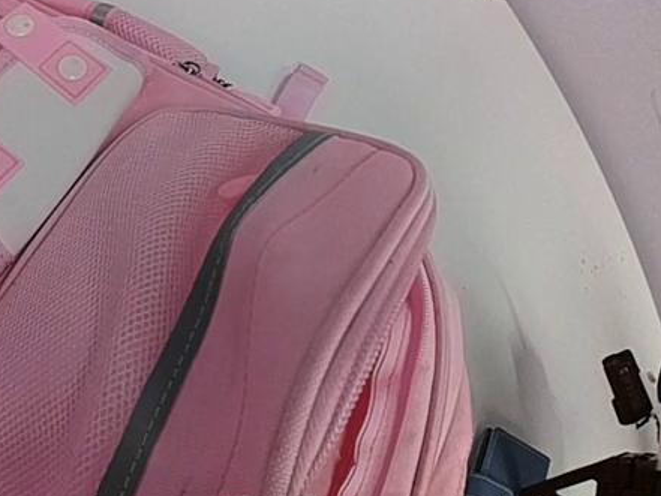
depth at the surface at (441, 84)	50.7 cm
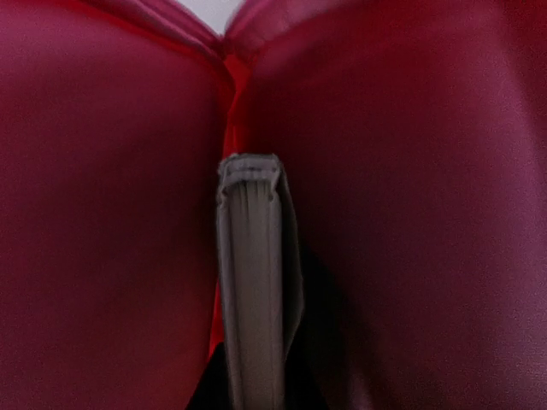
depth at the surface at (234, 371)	6.2 cm
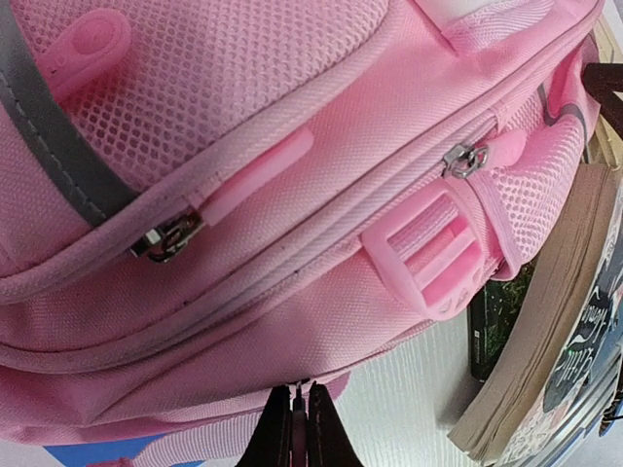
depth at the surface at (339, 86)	6.6 cm
